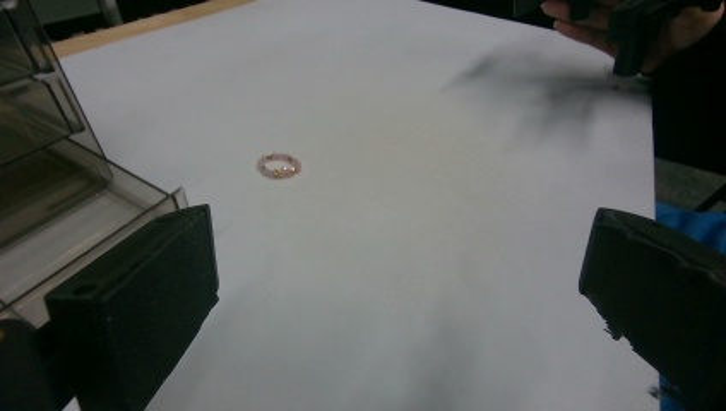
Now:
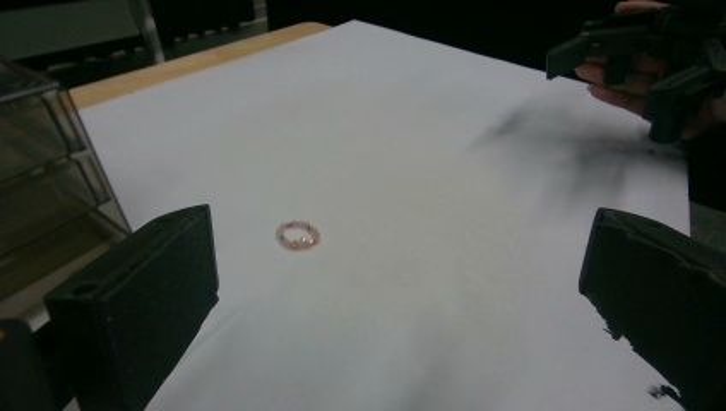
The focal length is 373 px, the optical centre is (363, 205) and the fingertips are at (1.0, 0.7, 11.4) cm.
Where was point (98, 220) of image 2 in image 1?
[72, 149]
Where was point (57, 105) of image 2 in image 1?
[20, 20]
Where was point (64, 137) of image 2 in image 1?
[30, 56]
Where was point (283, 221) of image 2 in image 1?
[263, 153]
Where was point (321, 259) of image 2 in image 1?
[304, 187]
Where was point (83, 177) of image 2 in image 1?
[52, 100]
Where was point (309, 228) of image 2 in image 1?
[289, 159]
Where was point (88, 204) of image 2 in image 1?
[59, 132]
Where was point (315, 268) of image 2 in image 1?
[300, 196]
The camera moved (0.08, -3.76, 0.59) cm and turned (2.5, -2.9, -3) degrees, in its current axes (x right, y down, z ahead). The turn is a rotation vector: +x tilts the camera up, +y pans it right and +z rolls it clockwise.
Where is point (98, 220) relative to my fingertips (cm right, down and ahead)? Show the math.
Match in image 1: (72, 149)
Lens distortion: small
Corrected for the turn = (72, 149) rotated by (-2.5, 2.9, 3) degrees = (106, 153)
Disparity in y = 153 - 220 = -67 px
Pixels from centre = 153 - 205 = -52 px
Depth = (focal length × move down - pixels from centre × move ahead) / disparity = (373 × (-3.76) - (-52) × 0.59) / (-67) = (-1402.48 - (-30.68)) / (-67) = -1371.8 / (-67) = 20.5 cm
Right of the camera = (x - centre x) × depth / focal length = (98 - 363) × 20.5 / 373 = -14.6 cm
Down from the camera = (y - centre y) × depth / focal length = (220 - 205) × 20.5 / 373 = 0.8 cm
Offset = (right, down, depth) - fingertips = (-14.6, 0.8, 20.5) - (1.0, 0.7, 11.4) = (-15.6, 0.1, 9.1) cm
Is that point where the fingertips would close? no
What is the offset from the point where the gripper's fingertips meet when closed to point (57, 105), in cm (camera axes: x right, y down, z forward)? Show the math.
Match in image 1: (20, 20)
Lens distortion: small
Corrected for the turn = (20, 20) rotated by (-2.5, 2.9, 3) degrees = (69, 31)
Disparity in y = 31 - 105 = -74 px
Pixels from centre = 31 - 205 = -174 px
Depth = (focal length × move down - pixels from centre × move ahead) / disparity = (373 × (-3.76) - (-174) × 0.59) / (-74) = (-1402.48 - (-102.66)) / (-74) = -1299.82 / (-74) = 17.6 cm
Right of the camera ≈ -14.6 cm
Down from the camera ≈ -4.8 cm
Offset = (right, down, depth) - fingertips = (-14.6, -4.8, 17.6) - (1.0, 0.7, 11.4) = (-15.6, -5.5, 6.2) cm
Is that point where the fingertips would close? no
